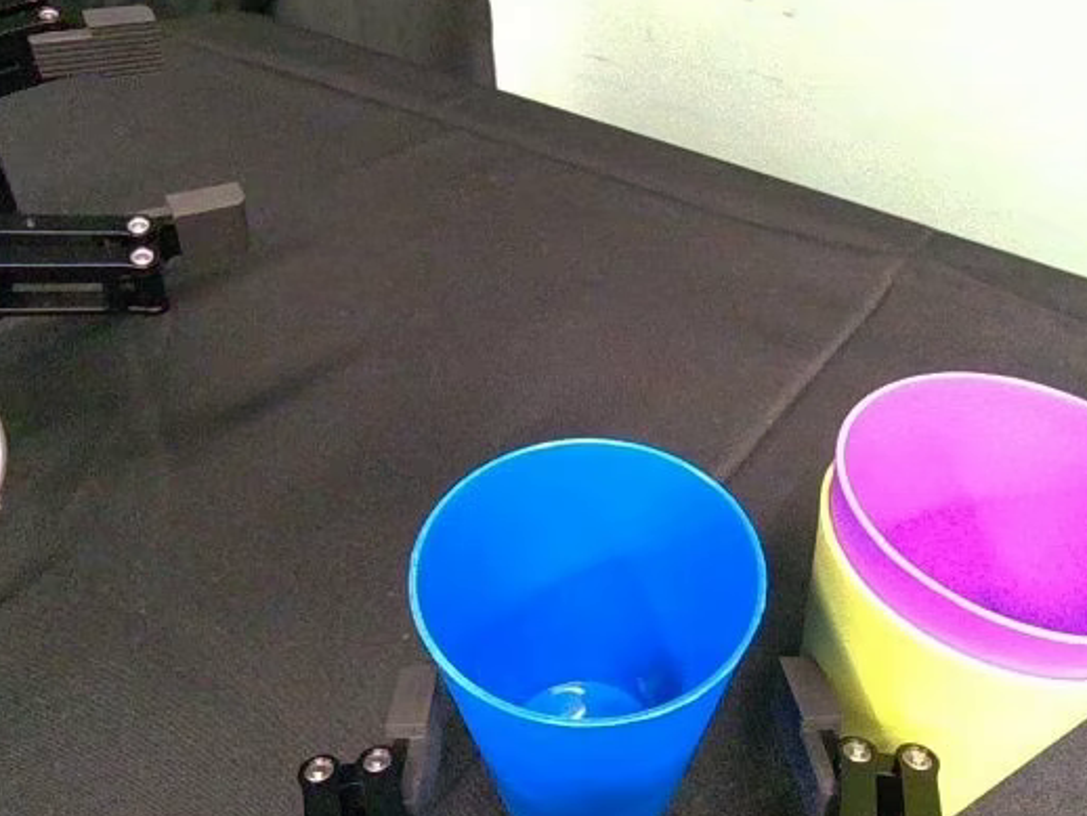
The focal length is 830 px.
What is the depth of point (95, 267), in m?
0.193
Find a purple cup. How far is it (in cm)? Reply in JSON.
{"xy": [1020, 514], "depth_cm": 17.4}
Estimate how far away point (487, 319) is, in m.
0.342
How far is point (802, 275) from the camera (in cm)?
36.1
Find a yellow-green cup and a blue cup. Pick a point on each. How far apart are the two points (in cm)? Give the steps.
Yellow-green cup: pixel (905, 693), depth ≈ 14.4 cm
Blue cup: pixel (588, 600), depth ≈ 19.9 cm
Offset across the image ≈ 5.4 cm
Depth offset = 19.9 - 14.4 = 5.5 cm
Distance = √(offset across the image² + depth offset²) = √(5.4² + 5.5²) = 7.7 cm
